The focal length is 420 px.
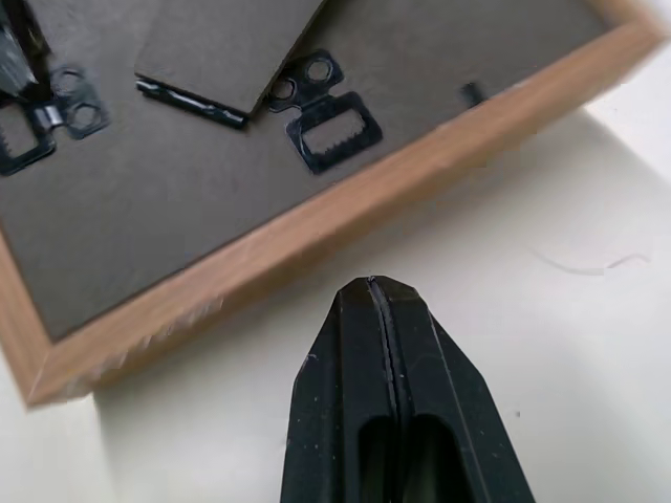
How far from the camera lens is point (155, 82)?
0.110 meters

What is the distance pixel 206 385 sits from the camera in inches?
4.78

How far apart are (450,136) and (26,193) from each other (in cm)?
11.2

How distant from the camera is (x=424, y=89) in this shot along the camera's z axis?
0.113 meters

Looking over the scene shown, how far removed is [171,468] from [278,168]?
8.8cm

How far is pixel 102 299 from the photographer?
9.9 cm

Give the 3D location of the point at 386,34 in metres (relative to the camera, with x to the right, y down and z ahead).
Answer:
(0.016, -0.062, 0.117)

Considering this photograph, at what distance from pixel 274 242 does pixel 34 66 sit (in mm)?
81

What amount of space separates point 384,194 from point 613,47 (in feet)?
0.257

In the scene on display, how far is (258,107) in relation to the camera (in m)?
0.111

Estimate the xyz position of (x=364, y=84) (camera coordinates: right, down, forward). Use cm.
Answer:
(1.0, -4.7, 11.4)

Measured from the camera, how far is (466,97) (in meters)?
0.112

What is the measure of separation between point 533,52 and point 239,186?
0.089 metres

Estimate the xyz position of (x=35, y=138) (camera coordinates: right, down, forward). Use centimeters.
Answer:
(-7.9, -3.0, 10.9)

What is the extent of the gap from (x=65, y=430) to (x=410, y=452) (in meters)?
0.109

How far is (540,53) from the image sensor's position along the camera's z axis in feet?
0.373

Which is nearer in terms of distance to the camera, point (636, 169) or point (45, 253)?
point (45, 253)

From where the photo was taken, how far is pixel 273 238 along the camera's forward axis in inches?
4.03

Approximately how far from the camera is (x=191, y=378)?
0.122m
